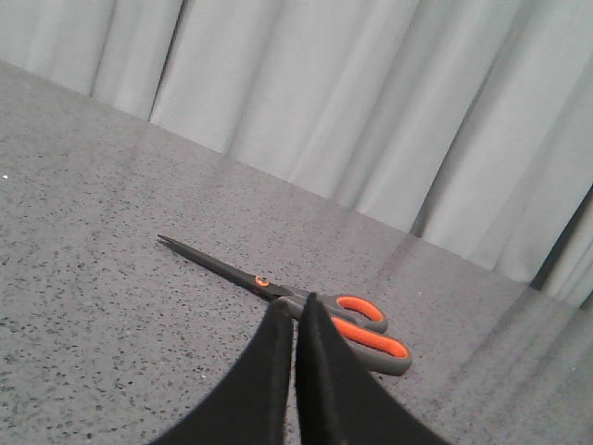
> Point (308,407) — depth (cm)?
Roughly 9.0 cm from the viewpoint.
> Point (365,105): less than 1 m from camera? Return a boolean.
true
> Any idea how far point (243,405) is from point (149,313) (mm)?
Approximately 204 mm.
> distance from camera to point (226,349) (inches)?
Estimated at 10.3 in.
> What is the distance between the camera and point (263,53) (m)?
Close to 0.579 m.
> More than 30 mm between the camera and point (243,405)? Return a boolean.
true
